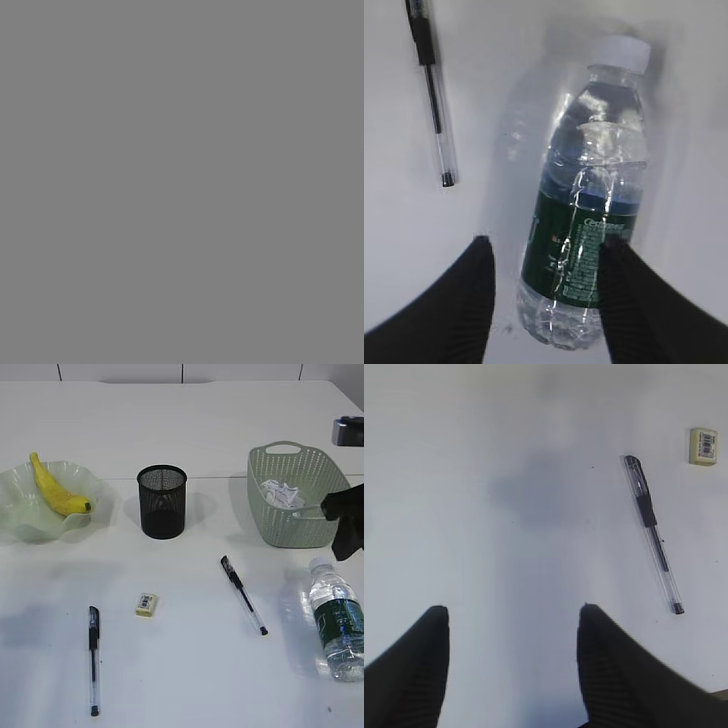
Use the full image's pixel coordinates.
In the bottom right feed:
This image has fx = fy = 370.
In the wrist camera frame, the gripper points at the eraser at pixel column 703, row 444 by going up.
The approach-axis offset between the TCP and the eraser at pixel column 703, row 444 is 26.1 cm.
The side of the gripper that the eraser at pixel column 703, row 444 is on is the right.
